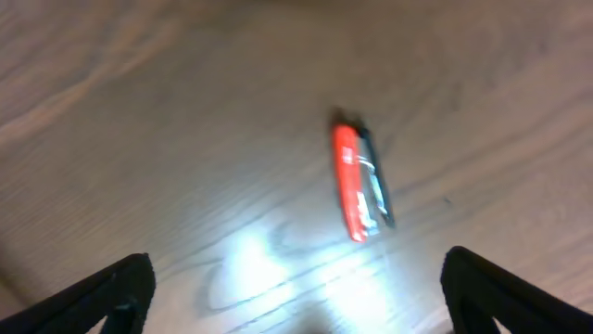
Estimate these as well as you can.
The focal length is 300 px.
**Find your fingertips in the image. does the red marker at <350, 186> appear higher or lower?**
In the image, the red marker at <350, 186> appears higher than the fingertips.

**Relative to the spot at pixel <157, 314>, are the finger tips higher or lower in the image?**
The finger tips are higher in the image.

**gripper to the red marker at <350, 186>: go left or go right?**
For alignment with the red marker at <350, 186>, the direction of travel is right.

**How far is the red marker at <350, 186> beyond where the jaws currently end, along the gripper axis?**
The axial distance from the jaws to the red marker at <350, 186> is 5.8 in.

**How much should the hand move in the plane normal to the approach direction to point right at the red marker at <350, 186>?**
Aligning the claw with the red marker at <350, 186> in gripper coordinates takes 1.8 in to the right and 1.8 in down.

